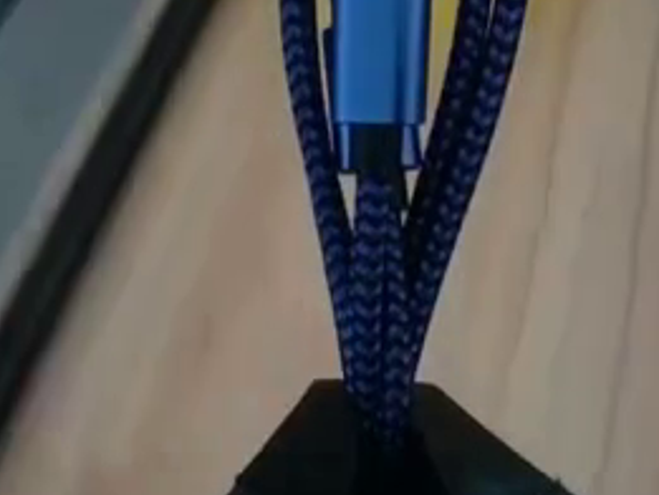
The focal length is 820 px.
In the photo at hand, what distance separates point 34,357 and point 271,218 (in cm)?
12.0

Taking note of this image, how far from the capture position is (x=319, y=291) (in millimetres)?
346

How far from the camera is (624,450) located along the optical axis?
0.961 ft

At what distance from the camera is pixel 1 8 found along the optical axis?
1855 millimetres

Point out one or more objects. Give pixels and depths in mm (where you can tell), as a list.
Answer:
- blue-violet braided USB-C cable (377, 127)
- blue connector (377, 13): 92 mm

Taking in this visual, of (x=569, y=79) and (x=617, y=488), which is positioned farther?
(x=569, y=79)

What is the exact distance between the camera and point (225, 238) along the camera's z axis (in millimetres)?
368

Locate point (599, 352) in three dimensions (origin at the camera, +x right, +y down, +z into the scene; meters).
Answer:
(0.103, 0.040, 0.314)

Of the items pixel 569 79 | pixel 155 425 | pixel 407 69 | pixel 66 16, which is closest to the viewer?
pixel 407 69

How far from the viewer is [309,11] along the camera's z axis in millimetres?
99

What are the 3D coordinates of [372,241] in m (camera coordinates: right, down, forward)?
(0.005, -0.001, 0.094)

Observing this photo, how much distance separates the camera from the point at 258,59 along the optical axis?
424 millimetres

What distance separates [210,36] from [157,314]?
6.51 inches

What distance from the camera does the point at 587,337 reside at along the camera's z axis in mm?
318

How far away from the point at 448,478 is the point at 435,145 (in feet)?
0.130

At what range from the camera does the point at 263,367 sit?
0.331m

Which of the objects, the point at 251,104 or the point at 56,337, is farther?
the point at 251,104

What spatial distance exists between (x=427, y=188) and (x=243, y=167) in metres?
0.296
